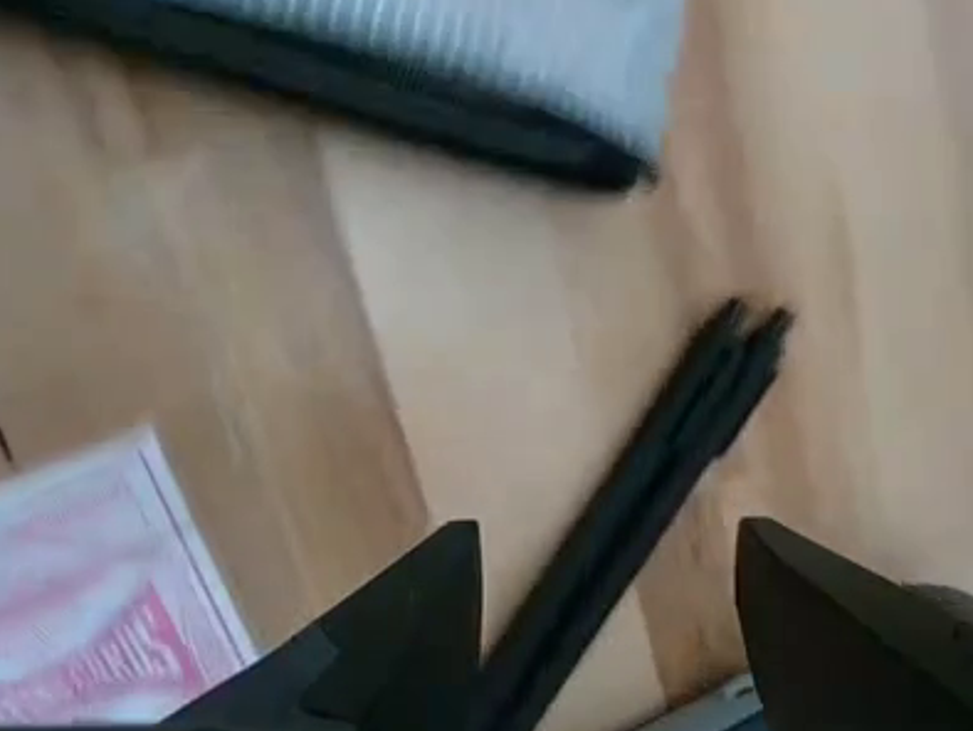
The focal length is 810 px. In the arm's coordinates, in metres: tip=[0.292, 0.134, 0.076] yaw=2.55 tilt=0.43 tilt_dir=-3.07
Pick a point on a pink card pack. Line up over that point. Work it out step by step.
Pink card pack: pixel (6, 618)
Spot straight below the gripper: (460, 464)
Gap right in the picture ≈ -0.089 m
Gap up in the picture ≈ -0.020 m
Picture right, in the arm's axes = (cos(yaw), sin(yaw)) = (cos(2.55), sin(2.55)) = (-0.830, 0.558)
Picture up, in the arm's axes = (-sin(yaw), cos(yaw)) = (-0.558, -0.830)
Move = gap right * picture right + gap up * picture up = -0.089 * (-0.830, 0.558) + (-0.020) * (-0.558, -0.830) = (0.085, -0.033) m
Target = tip + move = (0.292, 0.134) + (0.085, -0.033) = (0.377, 0.101) m
Length of the move = sqrt(0.085^2 + (-0.033)^2) = 0.091 m
Already lined up (within 0.02 m)? 0.091 >= 0.02, so no
